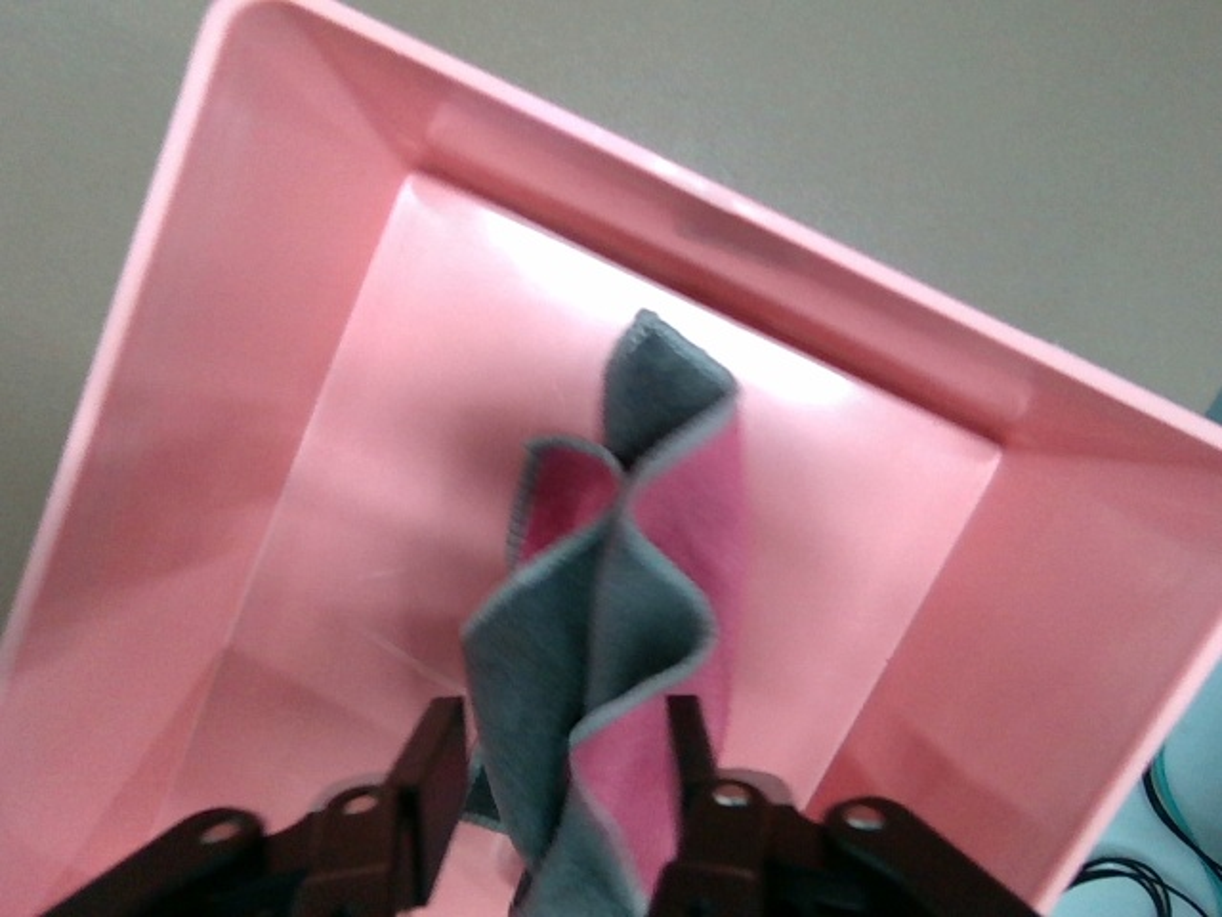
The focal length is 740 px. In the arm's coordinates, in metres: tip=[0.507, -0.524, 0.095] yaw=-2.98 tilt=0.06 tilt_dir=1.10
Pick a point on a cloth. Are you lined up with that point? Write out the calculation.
Cloth: pixel (594, 612)
Spot straight below the gripper: (581, 648)
Error right in the image ≈ 0.005 m
Error up in the image ≈ 0.010 m
Image right, in the arm's axes = (cos(yaw), sin(yaw)) = (cos(-2.98), sin(-2.98)) = (-0.987, -0.161)
Image up, in the arm's axes = (-sin(yaw), cos(yaw)) = (0.161, -0.987)
Move = error right × image right + error up × image up = 0.005 × (-0.987, -0.161) + 0.010 × (0.161, -0.987) = (-0.003, -0.011) m
New position = tip + move = (0.507, -0.524) + (-0.003, -0.011) = (0.504, -0.535) m
Distance to move = √((-0.003)² + (-0.011)²) = 0.011 m
Lined up (within 0.02 m)? 0.011 < 0.02, so yes
